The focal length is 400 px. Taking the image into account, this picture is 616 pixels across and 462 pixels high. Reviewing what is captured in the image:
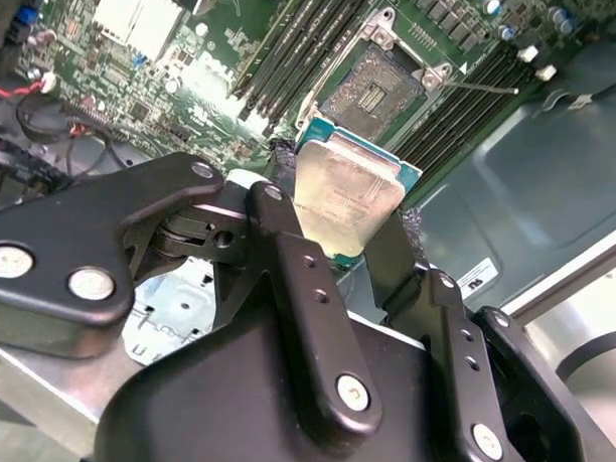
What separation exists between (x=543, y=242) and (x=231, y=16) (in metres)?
0.237

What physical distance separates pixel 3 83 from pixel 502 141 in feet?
1.193

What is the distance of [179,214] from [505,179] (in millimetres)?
242

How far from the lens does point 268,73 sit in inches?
10.92

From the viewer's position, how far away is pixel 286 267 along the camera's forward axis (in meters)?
0.082

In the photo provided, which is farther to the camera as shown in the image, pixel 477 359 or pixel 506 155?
pixel 506 155

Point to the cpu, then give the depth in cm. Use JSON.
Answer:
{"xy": [350, 186], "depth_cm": 14.3}

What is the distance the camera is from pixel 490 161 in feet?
0.966

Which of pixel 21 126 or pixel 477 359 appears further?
pixel 21 126

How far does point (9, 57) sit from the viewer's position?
0.879ft

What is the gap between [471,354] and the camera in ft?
0.287

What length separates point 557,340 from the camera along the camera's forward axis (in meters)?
0.351

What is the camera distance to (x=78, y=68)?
282 millimetres

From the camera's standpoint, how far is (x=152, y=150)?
12.48 inches

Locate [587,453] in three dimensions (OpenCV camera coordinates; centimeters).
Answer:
(5.5, 4.4, 7.8)

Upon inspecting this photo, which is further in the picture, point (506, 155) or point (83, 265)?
point (506, 155)

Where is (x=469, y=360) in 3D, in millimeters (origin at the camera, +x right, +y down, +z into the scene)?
(35, 28, 86)

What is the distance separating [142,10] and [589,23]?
292 millimetres
